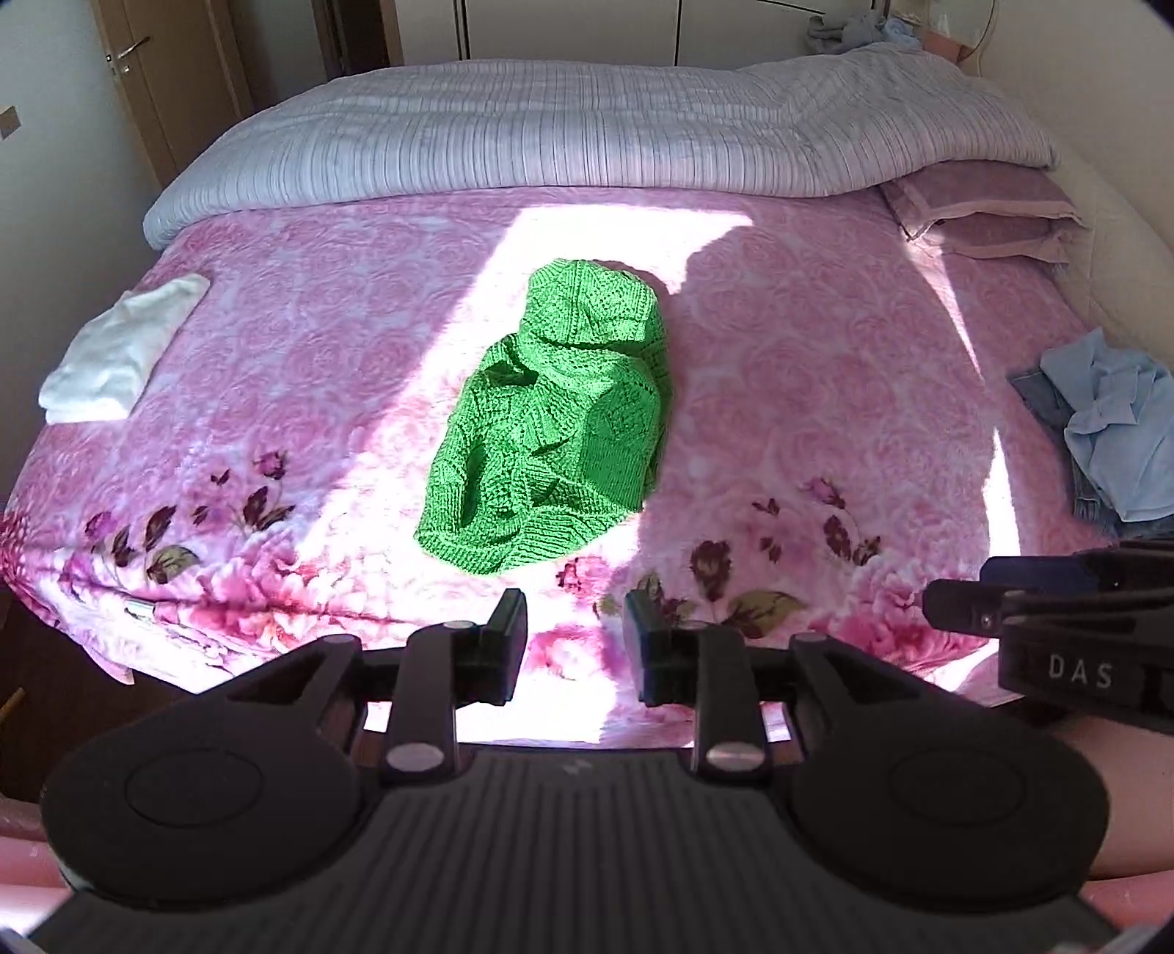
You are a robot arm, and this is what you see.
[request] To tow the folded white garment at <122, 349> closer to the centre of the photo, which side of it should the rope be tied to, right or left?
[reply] Right
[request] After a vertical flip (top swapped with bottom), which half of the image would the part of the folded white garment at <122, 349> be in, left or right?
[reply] Left
